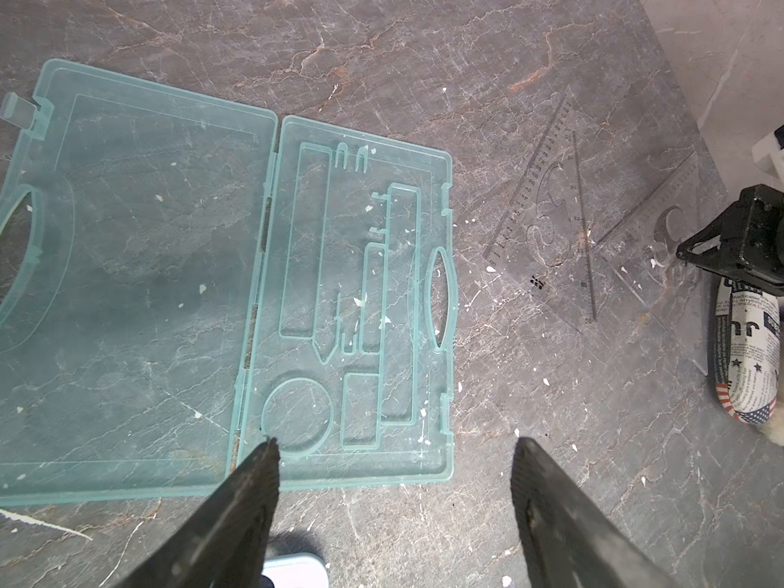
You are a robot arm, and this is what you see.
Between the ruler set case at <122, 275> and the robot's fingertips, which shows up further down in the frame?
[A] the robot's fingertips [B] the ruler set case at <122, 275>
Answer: A
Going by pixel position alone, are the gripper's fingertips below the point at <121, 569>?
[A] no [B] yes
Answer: A
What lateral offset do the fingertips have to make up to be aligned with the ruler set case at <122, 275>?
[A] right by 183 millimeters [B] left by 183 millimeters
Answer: B
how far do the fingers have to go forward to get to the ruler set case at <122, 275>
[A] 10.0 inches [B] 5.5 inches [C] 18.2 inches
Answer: B
